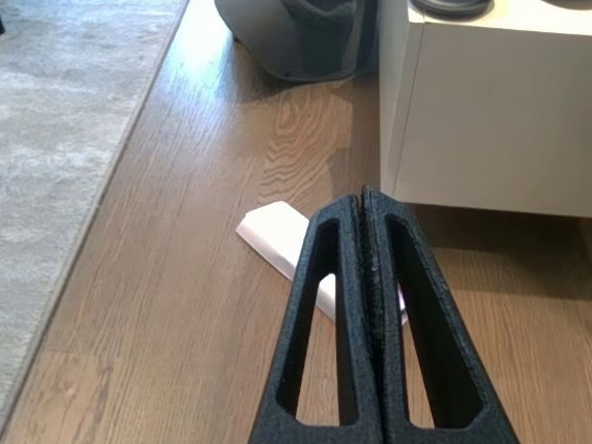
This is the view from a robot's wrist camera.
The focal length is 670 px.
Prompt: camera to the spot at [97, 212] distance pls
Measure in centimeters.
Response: 112.1 cm.

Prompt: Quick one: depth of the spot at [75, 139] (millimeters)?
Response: 1251 mm.

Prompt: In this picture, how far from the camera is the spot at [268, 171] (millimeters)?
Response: 1215 mm.

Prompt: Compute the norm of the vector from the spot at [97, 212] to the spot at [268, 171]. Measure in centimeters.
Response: 30.5 cm.

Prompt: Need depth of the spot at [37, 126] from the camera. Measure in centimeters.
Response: 127.2 cm.

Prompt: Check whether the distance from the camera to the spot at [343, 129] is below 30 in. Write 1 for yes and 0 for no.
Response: 0

